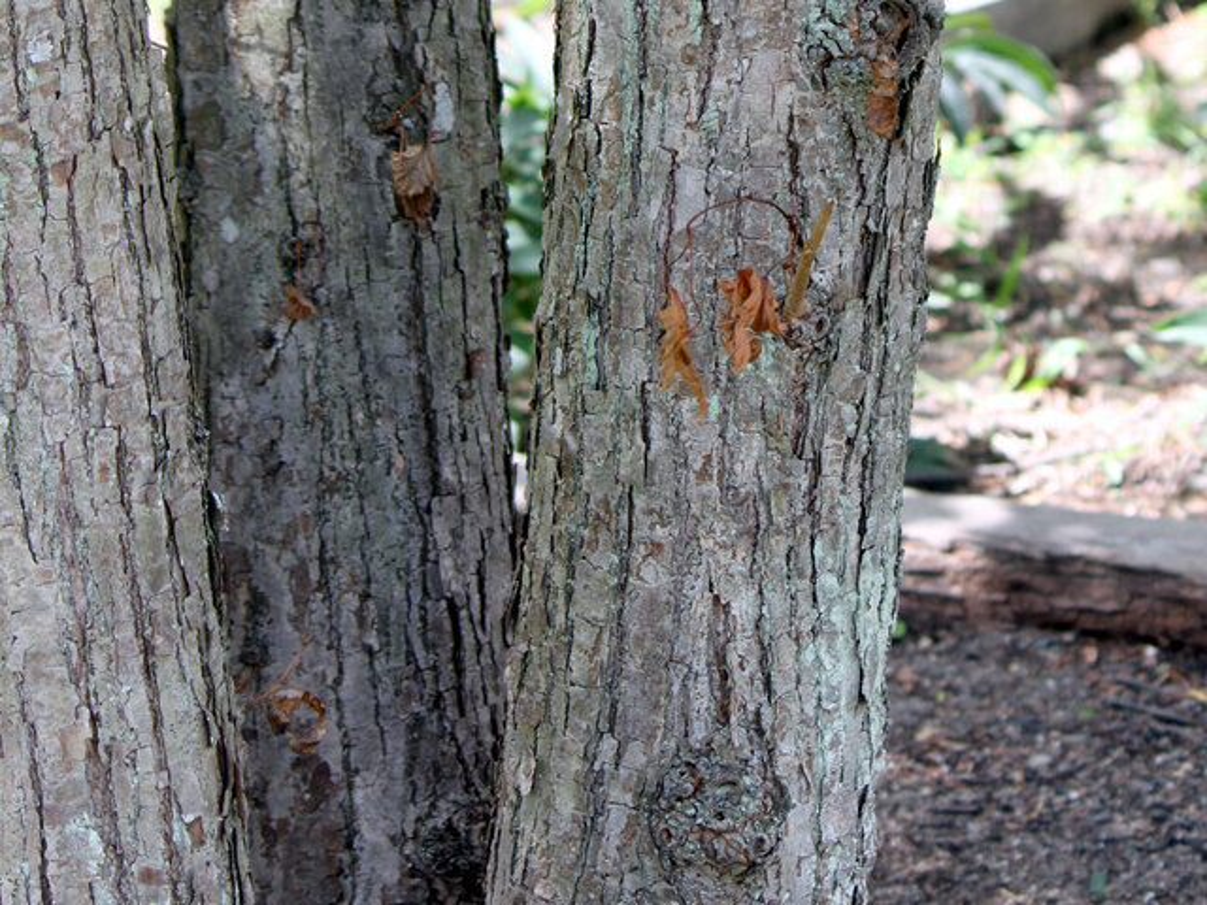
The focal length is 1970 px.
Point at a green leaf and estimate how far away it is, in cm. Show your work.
Position in the image: (1008, 53)
Edges: (953, 36), (1055, 74)
Size in pixels = √((1055 − 953)² + (74 − 36)²) = 109 px
True size ≈ 14.8 cm
Depth = focal length × true size / size in pixels = 1970 × 14.8 / 109 = 267.5 cm
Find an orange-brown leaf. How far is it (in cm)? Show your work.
Position in the image: (677, 349)
Edges: (666, 291), (702, 417)
Size in pixels = √((702 − 666)² + (417 − 291)²) = 131 px
True size ≈ 7.3 cm
Depth = focal length × true size / size in pixels = 1970 × 7.3 / 131 = 109.8 cm
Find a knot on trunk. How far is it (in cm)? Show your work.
Position in the image: (717, 815)
Edges: (651, 813), (781, 817)
Size in pixels = √((781 − 651)² + (817 − 813)²) = 130 px
True size ≈ 7.7 cm
Depth = focal length × true size / size in pixels = 1970 × 7.7 / 130 = 116.7 cm
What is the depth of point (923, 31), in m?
1.067
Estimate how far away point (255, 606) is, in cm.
135.8
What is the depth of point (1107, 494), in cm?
247.4
